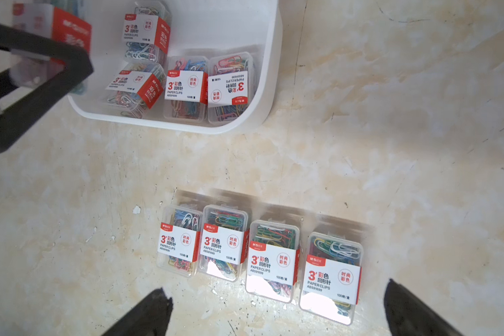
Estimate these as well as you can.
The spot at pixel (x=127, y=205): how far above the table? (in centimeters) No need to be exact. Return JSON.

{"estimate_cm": 0}

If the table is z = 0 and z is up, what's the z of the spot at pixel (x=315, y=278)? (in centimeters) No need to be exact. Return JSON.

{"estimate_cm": 3}

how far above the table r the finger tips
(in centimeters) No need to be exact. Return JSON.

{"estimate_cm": 15}

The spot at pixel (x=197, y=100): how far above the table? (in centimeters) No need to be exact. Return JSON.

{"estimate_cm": 3}

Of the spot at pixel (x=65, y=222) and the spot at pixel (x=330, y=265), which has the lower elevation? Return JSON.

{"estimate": "spot at pixel (x=65, y=222)"}

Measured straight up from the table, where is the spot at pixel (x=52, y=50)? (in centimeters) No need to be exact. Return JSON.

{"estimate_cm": 14}

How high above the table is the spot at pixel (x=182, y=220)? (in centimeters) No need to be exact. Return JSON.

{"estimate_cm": 2}

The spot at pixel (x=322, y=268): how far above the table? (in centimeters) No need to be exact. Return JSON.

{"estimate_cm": 3}

